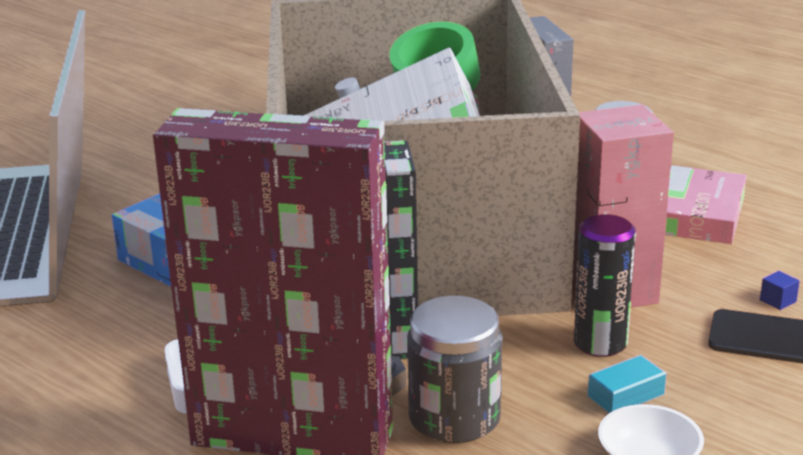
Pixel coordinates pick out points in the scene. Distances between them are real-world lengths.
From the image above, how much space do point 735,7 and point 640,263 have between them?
103.0 centimetres

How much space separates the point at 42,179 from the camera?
1595 mm

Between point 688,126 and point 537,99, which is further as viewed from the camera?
point 688,126

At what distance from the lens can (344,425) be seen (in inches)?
42.63

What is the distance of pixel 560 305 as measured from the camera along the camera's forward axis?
1311mm

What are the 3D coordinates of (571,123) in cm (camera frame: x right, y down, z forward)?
(16.3, -9.9, 121.6)

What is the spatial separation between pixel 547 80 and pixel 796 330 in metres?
0.35

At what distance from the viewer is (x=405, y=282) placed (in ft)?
3.94

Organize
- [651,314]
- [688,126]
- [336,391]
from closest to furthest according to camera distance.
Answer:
[336,391], [651,314], [688,126]

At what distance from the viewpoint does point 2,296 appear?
4.409 feet

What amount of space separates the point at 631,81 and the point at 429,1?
453 mm

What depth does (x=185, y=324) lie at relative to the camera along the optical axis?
1067mm

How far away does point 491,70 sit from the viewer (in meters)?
1.60

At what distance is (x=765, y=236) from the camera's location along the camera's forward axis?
1.45 metres

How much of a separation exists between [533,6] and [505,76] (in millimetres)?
638

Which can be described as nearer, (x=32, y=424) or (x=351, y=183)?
(x=351, y=183)

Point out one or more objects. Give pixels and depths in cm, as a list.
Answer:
- box (704, 204): 145.8 cm

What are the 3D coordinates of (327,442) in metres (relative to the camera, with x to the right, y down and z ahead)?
(-0.064, 0.185, 1.095)
